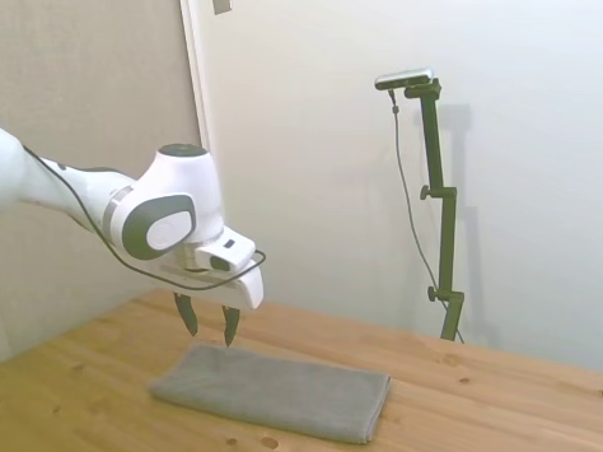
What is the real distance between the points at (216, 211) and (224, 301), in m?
0.149
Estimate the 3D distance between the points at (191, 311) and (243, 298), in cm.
13.2
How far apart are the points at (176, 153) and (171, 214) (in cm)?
8.6
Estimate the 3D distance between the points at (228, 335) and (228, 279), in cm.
12.4
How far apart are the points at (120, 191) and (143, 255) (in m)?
0.090
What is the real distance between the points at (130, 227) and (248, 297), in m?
0.220
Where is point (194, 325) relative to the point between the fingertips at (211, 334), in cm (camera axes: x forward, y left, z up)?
-0.1, 3.1, 1.6
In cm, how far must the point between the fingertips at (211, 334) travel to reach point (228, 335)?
4.7
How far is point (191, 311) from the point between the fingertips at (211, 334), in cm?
5.7
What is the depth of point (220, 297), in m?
0.783
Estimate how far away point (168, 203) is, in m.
0.647
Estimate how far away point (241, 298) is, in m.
0.764
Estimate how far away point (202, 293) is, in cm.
79.8
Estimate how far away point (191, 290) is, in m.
0.808
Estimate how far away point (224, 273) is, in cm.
74.0
